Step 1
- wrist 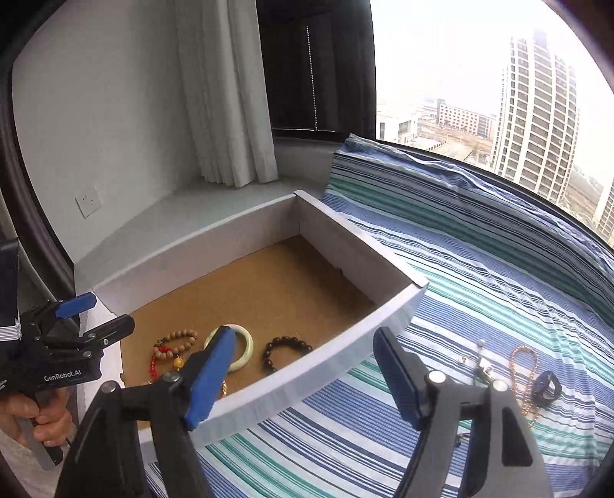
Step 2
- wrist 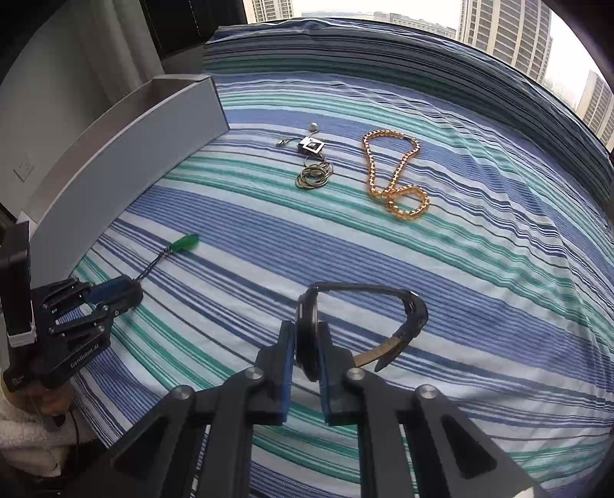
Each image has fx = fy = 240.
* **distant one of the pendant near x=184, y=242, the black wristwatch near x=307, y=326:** pendant
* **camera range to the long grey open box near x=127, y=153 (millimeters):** 214
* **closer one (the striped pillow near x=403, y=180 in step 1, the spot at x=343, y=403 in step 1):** spot at x=343, y=403 in step 1
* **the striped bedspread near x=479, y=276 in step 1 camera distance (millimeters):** 388
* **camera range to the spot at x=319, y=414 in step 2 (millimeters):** 145
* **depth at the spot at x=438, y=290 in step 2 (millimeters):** 177
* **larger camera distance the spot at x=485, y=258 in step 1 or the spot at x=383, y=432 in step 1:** spot at x=485, y=258 in step 1
